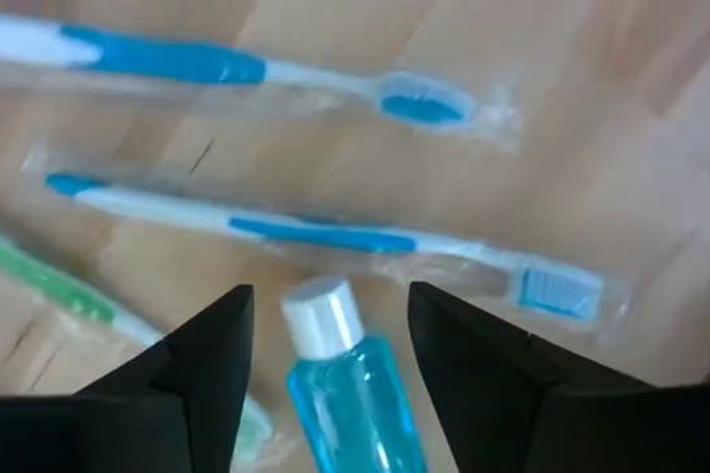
to point at the white toothbrush at x=25, y=40 how must the gripper move in left right and up down -> left by 3.7 inches, up by 2.6 inches
Gripper aimed at the small blue bottle, within 2 inches? Yes or no? -> yes
Need the left-right offset of the white cap wrt the fingertips. -> left by 0.2 inches
